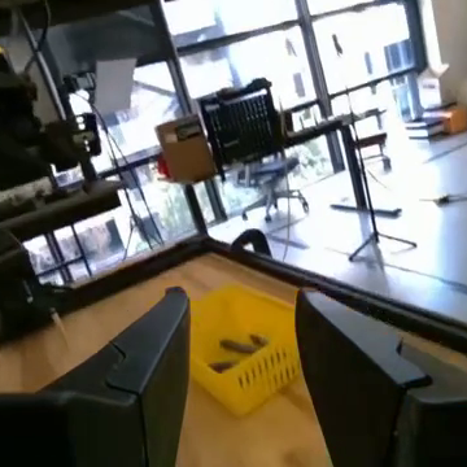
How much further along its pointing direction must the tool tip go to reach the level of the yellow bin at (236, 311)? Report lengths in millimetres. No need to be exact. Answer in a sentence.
The yellow bin lies ahead of the gripper tips, along the gripper axis, by 344 millimeters.
